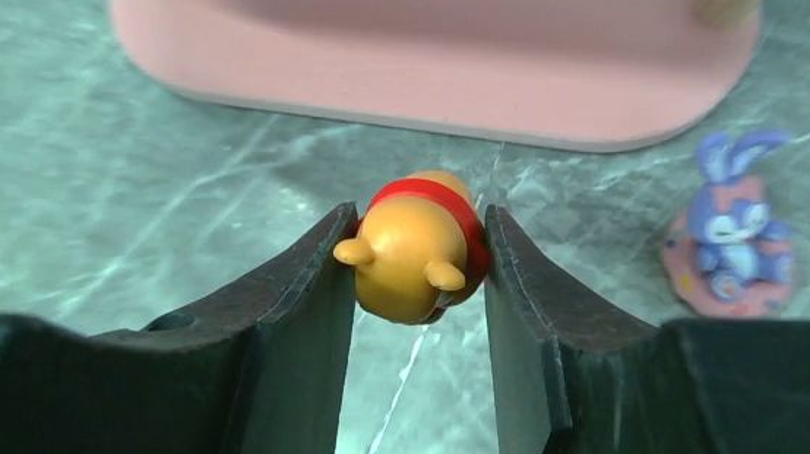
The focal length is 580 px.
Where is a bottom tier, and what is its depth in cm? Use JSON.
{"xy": [532, 45], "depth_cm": 32.3}
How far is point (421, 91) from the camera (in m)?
0.321
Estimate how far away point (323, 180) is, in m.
0.339
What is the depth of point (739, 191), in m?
0.257
